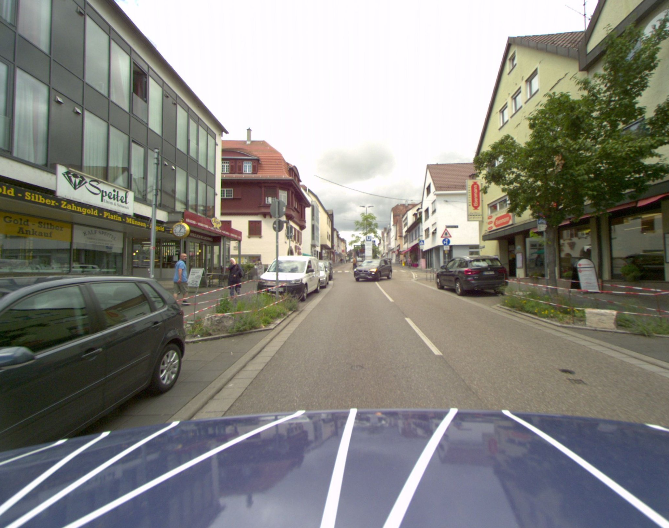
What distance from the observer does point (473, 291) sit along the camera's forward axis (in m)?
11.2

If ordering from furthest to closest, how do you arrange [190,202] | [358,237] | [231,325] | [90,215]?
[358,237], [190,202], [90,215], [231,325]

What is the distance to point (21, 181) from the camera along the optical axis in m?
8.96

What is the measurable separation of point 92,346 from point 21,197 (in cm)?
815

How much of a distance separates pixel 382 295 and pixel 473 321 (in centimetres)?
632

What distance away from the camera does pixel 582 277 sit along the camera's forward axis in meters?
10.4

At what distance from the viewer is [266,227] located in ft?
98.0

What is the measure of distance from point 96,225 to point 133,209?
2464 millimetres

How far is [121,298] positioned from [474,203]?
2165cm

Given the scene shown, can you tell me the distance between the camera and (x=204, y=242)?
19.4 meters

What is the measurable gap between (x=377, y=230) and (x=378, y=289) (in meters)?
18.2

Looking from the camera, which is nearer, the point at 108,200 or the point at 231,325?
the point at 231,325

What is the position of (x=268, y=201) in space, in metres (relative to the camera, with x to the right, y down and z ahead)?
(-6.35, -6.19, 30.03)

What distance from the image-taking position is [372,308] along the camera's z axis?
34.7 feet

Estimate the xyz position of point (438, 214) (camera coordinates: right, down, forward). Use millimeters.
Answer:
(11830, -5532, 32373)

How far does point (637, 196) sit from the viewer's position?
6.59 m

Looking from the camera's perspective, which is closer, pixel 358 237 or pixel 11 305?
pixel 11 305

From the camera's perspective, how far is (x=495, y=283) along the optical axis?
11142 mm

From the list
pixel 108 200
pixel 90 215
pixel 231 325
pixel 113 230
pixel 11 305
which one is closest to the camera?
pixel 11 305

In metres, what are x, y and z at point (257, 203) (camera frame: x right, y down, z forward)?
(-7.38, -6.01, 29.78)

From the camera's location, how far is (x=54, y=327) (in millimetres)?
2636

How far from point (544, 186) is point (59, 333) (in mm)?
8566

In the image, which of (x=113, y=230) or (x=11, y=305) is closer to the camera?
(x=11, y=305)
